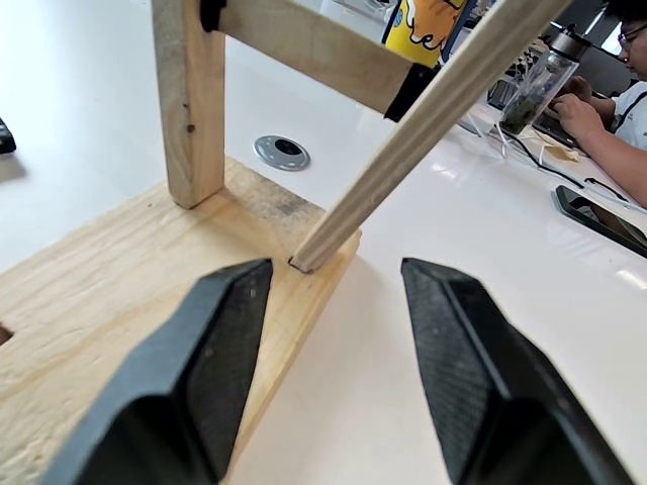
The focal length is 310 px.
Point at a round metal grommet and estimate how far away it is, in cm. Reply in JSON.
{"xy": [279, 152], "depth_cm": 31.5}
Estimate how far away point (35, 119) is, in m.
0.240
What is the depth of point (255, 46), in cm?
14.8
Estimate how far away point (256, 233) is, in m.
0.202
